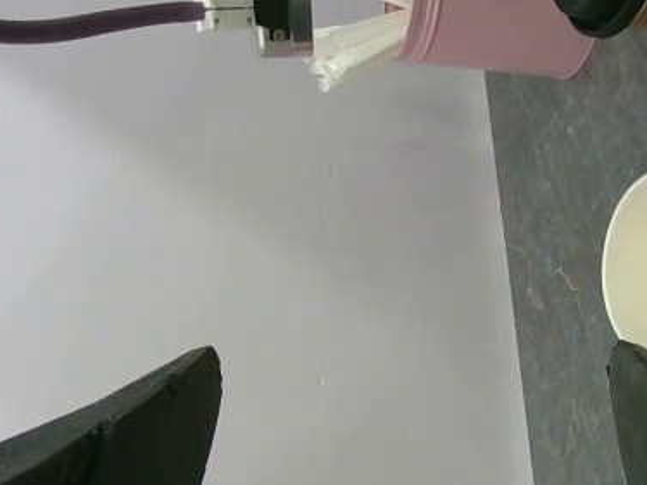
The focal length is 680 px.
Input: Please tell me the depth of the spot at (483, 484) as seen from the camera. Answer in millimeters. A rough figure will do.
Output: 648
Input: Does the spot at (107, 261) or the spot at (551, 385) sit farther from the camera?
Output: spot at (107, 261)
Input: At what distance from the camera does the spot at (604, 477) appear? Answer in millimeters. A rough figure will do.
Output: 495
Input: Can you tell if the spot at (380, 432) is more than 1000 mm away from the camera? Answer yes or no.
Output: No.
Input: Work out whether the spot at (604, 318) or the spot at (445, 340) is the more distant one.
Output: spot at (445, 340)
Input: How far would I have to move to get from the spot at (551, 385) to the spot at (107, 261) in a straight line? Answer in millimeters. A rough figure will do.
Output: 438
